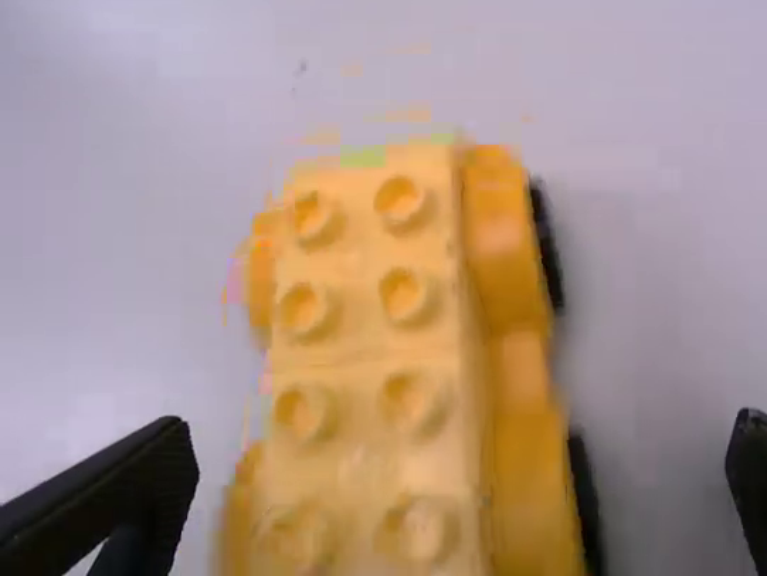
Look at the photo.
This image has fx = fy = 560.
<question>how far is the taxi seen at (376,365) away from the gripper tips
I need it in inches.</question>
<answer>Approximately 1.0 in.</answer>
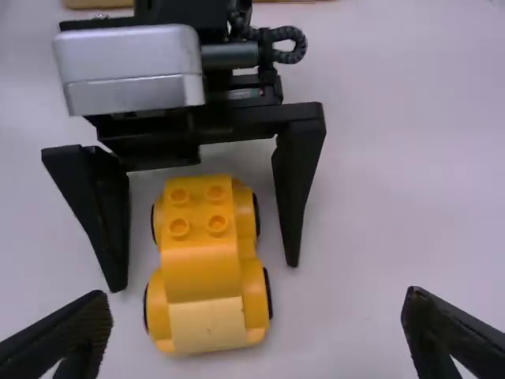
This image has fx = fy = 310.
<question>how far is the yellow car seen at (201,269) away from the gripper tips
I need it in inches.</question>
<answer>Approximately 1.6 in.</answer>
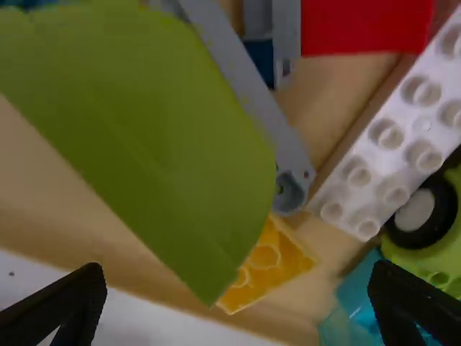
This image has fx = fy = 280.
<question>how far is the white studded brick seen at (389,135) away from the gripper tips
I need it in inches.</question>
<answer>Approximately 2.8 in.</answer>
